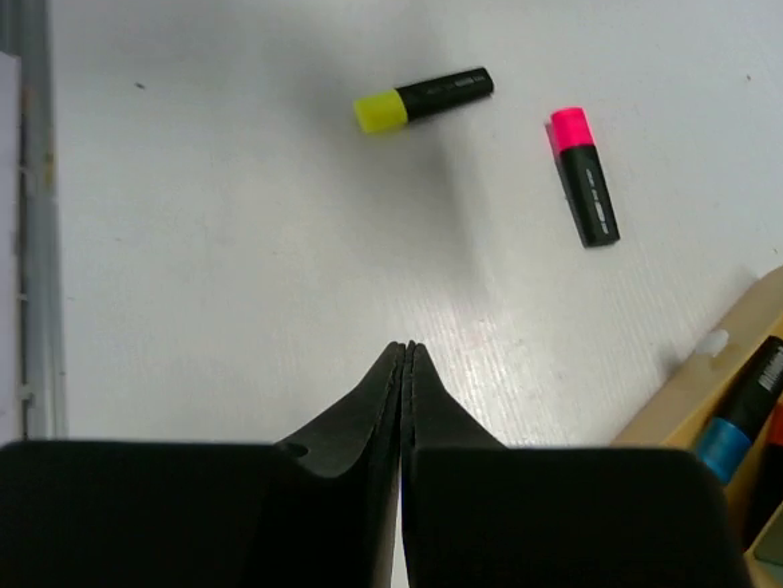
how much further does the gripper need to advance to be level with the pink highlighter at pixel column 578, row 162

approx. 22.7 centimetres

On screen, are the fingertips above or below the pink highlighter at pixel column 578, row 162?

below

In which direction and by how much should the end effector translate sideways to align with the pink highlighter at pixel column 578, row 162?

right 11.1 centimetres

